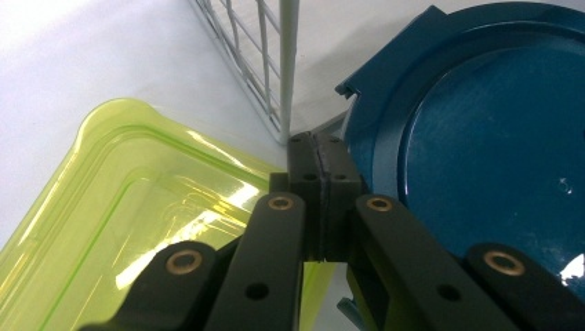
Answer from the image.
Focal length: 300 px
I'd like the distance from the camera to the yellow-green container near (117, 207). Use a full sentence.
Looking through the camera, the yellow-green container near (117, 207) is about 15.6 centimeters away.
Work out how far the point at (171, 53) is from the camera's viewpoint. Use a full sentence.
The point at (171, 53) sits 18.1 centimeters from the camera.
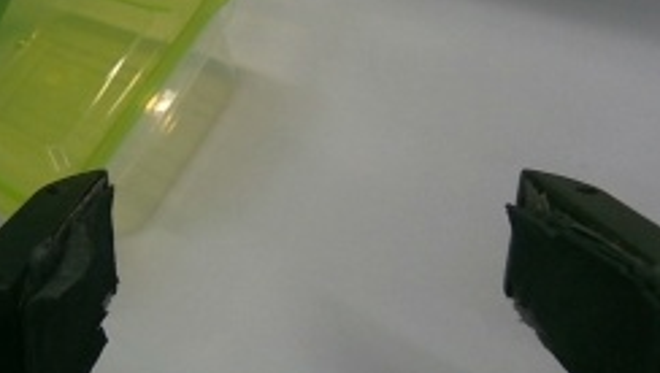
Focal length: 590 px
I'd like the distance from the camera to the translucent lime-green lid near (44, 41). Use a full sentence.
Looking through the camera, the translucent lime-green lid near (44, 41) is about 21.7 centimeters away.
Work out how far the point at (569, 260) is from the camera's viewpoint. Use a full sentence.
The point at (569, 260) sits 8.7 centimeters from the camera.
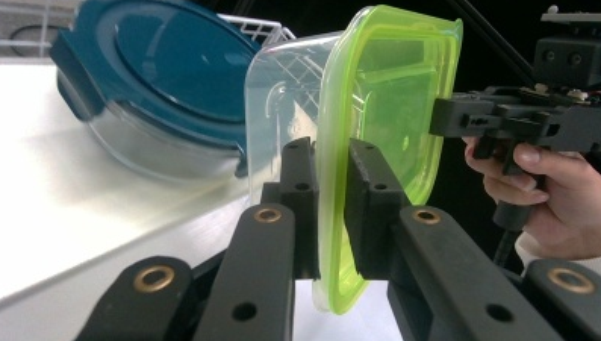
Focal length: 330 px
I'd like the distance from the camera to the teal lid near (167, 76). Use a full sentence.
Looking through the camera, the teal lid near (167, 76) is about 19.7 centimeters away.
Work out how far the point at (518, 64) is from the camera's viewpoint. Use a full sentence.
The point at (518, 64) sits 93.2 centimeters from the camera.
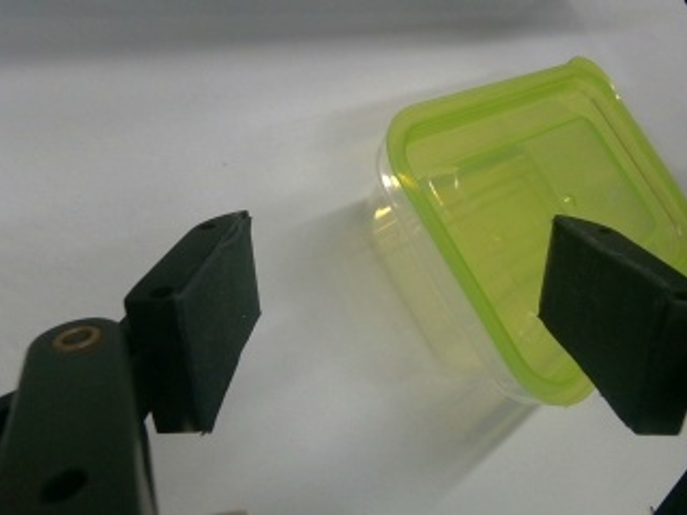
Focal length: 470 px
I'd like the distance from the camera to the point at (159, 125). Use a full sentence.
Looking through the camera, the point at (159, 125) is about 17.3 centimeters away.
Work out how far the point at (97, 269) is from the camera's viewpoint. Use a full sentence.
The point at (97, 269) sits 14.6 centimeters from the camera.
